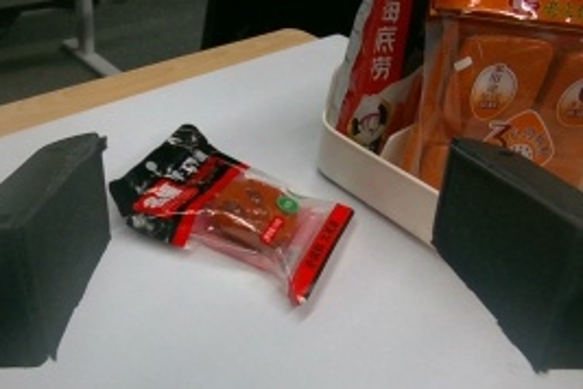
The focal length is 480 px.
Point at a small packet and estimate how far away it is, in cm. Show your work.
Pixel: (193, 197)
Endpoints: (138, 164), (325, 262)
Size in pixels = sqrt((325 - 138)**2 + (262 - 164)**2) = 211 px
Actual size ~ 15.3 cm
Depth = focal length * actual size / size in pixels = 480 * 15.3 / 211 = 34.8 cm
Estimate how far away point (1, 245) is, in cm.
7.1
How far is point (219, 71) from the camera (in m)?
0.527
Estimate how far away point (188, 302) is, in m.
0.284
